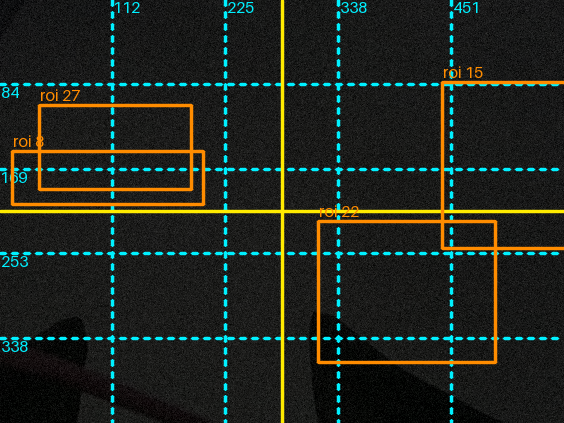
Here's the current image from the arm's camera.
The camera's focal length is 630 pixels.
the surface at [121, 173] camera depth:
43 cm
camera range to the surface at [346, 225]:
32 cm
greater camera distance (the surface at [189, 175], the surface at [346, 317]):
the surface at [189, 175]
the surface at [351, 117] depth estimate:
35 cm
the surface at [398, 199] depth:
31 cm
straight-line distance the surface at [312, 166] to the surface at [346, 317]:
9 cm
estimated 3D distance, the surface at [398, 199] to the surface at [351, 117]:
6 cm
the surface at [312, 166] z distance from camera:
35 cm
